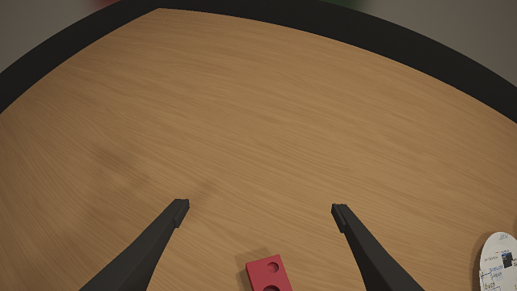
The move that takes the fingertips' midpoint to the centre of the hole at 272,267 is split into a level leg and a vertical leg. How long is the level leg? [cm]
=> 2.3
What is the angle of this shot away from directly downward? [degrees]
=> 41
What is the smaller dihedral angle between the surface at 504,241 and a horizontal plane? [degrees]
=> 34
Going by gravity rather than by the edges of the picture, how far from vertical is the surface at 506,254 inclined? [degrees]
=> 90
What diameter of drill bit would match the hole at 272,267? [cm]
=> 1.3
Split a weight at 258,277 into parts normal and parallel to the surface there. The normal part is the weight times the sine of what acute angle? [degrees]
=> 90
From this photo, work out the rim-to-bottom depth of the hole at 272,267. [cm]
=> 0.9
